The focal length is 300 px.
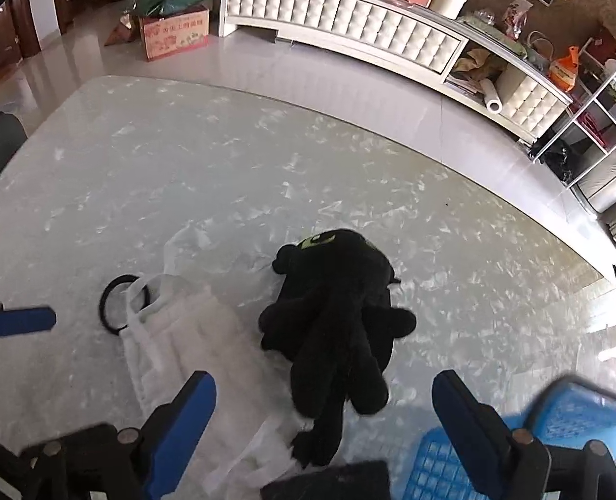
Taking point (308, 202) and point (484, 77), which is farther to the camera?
point (484, 77)

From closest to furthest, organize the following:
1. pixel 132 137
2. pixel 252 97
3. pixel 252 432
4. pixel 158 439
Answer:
1. pixel 158 439
2. pixel 252 432
3. pixel 132 137
4. pixel 252 97

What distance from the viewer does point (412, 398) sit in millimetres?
198

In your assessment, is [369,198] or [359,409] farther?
[369,198]

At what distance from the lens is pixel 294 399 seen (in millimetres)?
149

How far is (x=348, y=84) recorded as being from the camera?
112.6 cm

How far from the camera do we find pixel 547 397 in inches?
3.15

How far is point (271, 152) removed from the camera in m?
0.288

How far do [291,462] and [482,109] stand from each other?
1.571 metres

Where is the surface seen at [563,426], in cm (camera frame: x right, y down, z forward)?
(9.8, 6.4, 6.9)

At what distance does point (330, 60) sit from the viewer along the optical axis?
1203 mm

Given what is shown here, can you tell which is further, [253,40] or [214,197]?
[253,40]

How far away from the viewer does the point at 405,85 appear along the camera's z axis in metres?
1.217

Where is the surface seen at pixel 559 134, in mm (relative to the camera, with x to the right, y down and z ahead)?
(1199, -630, 1013)

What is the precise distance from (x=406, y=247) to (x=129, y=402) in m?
0.260

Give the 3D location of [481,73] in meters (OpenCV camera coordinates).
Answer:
(0.869, -0.962, 1.185)

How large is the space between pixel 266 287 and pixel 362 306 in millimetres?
79

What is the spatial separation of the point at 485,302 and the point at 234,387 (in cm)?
23.4

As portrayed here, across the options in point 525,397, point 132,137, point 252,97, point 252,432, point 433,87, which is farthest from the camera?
point 433,87

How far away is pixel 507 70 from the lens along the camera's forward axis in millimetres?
1093

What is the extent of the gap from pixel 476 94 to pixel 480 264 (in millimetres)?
1372

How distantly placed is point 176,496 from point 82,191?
11.12 inches

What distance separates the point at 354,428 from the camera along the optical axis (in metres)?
0.182
